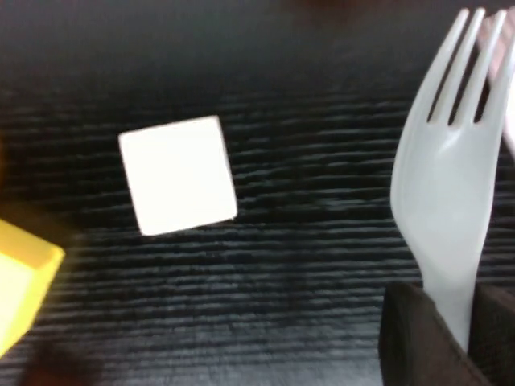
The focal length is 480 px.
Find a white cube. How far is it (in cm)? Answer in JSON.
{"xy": [177, 175], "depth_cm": 17.6}
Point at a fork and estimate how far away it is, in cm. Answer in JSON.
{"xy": [447, 185], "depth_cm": 12.1}
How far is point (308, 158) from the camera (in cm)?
21.3
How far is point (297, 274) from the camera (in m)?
0.218
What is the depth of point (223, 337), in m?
0.216
